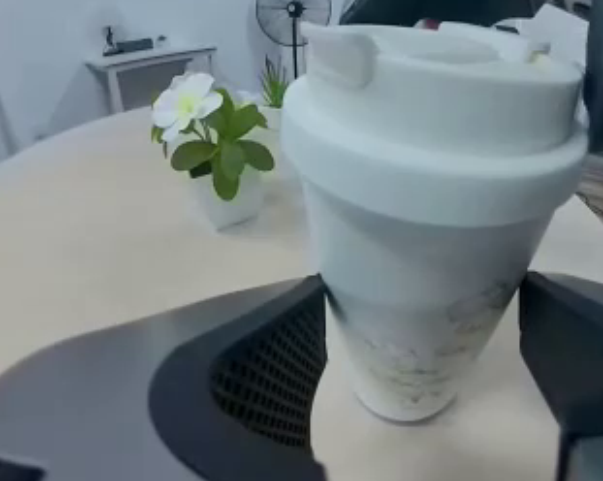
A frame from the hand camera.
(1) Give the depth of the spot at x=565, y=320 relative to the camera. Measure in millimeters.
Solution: 54 millimeters
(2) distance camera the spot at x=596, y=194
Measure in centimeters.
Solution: 126.0 centimeters
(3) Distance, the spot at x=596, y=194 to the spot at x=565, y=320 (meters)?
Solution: 2.172 meters
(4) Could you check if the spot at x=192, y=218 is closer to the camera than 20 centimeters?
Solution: no
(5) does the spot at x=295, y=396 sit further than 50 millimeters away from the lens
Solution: yes
